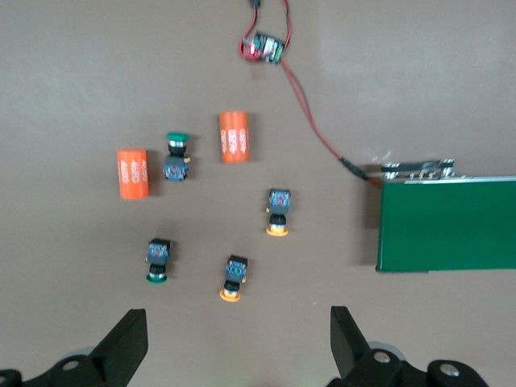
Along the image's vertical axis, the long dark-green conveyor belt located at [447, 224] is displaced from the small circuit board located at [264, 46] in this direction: down.
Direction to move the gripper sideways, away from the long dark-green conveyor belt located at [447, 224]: left.
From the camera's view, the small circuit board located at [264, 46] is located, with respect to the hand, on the right.
